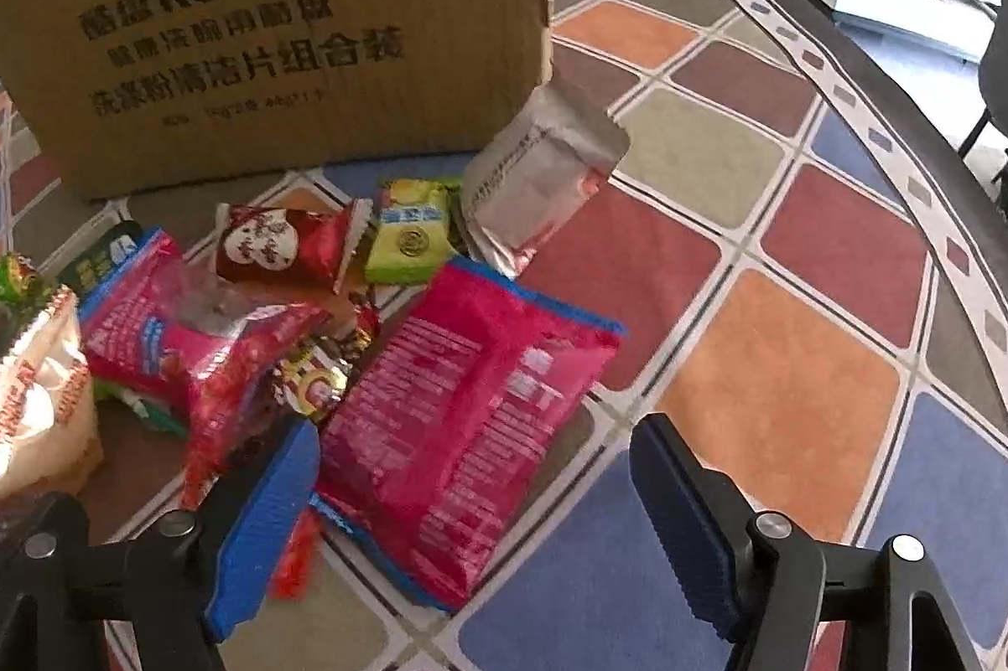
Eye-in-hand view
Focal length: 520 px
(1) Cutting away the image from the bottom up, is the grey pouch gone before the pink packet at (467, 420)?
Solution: no
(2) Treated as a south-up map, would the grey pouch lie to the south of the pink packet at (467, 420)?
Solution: yes
